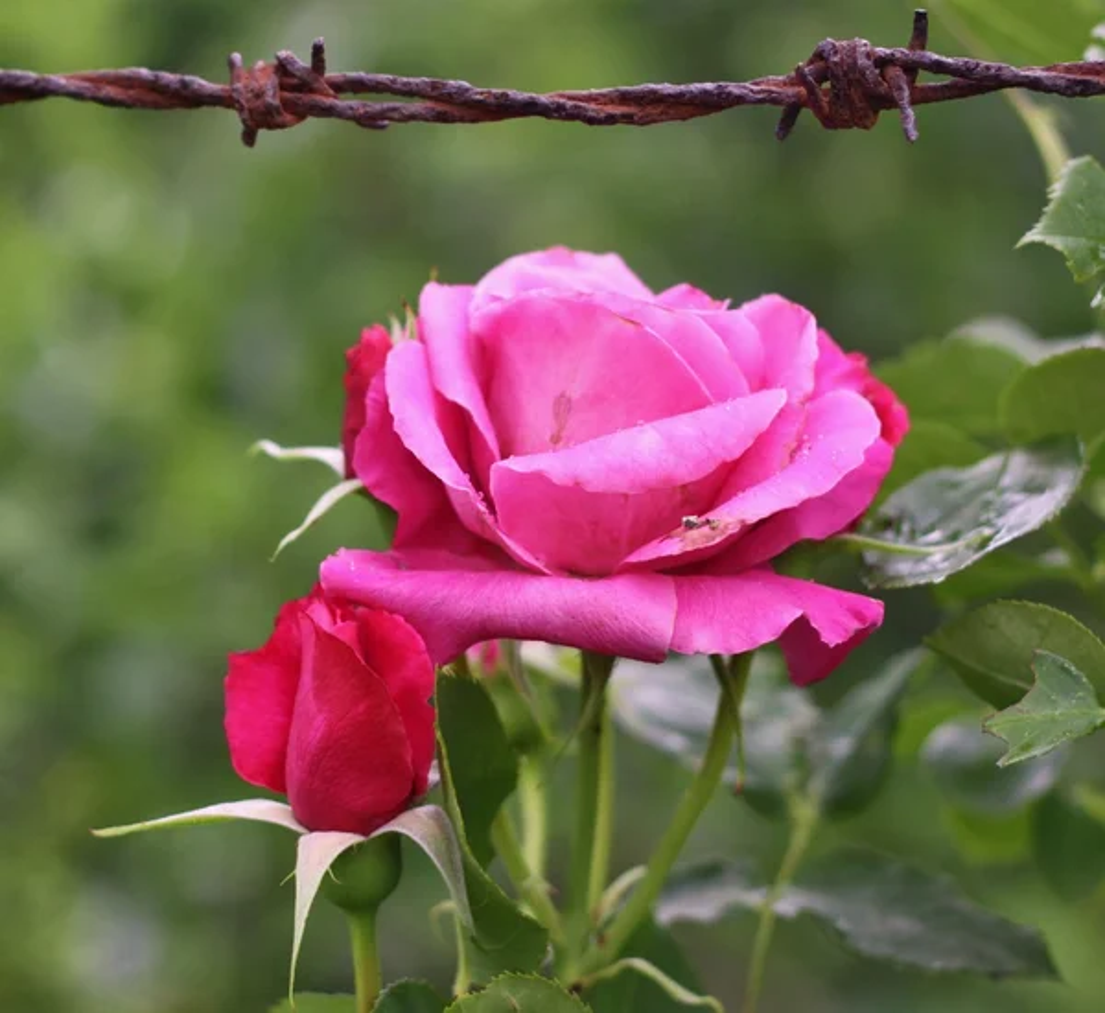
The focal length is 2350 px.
Depth order question: does the green stem at x=586, y=798 come after the magenta petal at x=507, y=605 going away from the camera?
yes
I'd like the distance from the camera to the red rose bud at x=334, y=715.
about 0.353 metres
Is the green leaf at x=872, y=912 further away from the camera than the pink rose at x=616, y=470?
yes
Say the depth of the wire knot at x=273, y=87.
about 0.383 metres
